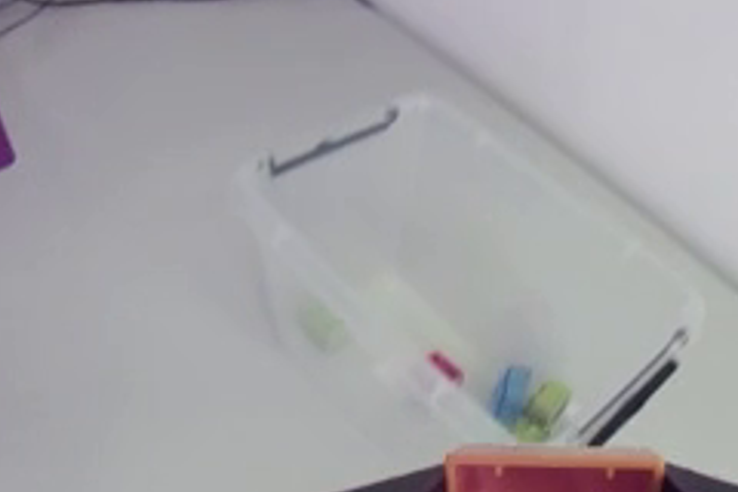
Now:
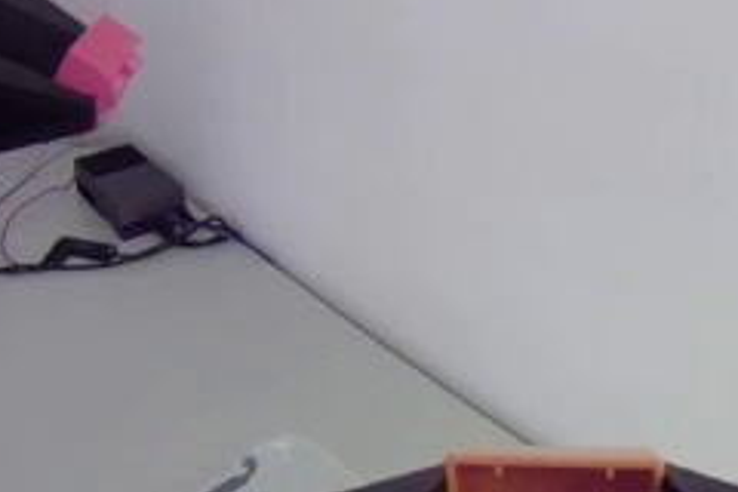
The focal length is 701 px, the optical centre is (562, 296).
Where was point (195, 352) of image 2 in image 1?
[298, 70]
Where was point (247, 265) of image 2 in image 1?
[343, 8]
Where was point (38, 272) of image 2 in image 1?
[146, 1]
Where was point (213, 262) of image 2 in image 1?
[311, 4]
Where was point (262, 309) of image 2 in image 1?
[360, 43]
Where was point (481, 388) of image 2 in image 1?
[550, 125]
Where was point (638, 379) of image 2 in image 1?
[690, 125]
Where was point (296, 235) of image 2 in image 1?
out of view
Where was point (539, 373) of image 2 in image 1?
[606, 114]
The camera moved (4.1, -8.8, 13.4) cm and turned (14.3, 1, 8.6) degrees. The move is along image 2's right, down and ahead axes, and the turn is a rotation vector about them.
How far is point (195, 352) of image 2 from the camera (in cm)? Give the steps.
Same point in image 1: (298, 70)
Lens distortion: too large to triangulate
Depth by eye ≈ 71.5 cm
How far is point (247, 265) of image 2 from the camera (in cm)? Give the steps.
Same point in image 1: (343, 8)
Lens distortion: too large to triangulate
Depth by eye ≈ 88.5 cm
